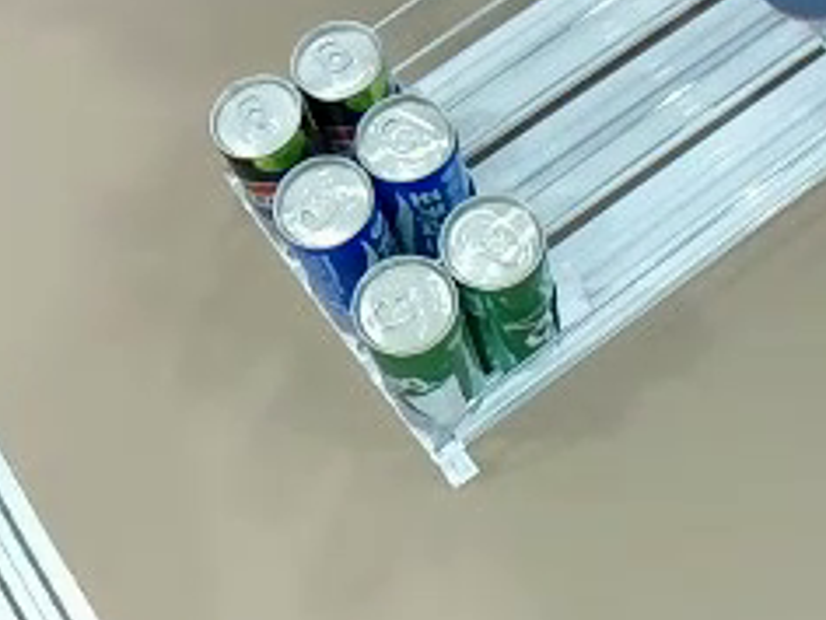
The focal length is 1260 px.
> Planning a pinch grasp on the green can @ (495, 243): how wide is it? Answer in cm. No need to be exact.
~4 centimetres
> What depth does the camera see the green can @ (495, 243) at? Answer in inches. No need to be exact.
~24 inches
